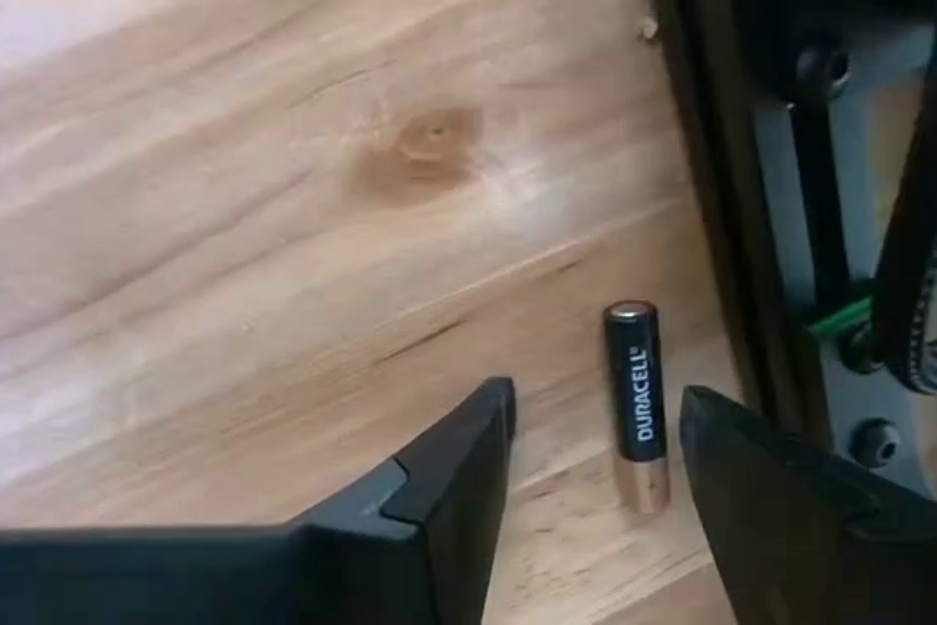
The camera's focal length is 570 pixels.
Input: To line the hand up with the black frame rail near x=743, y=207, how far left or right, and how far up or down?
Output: 22 millimetres right, then 39 millimetres up
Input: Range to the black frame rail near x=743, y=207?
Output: 93 millimetres
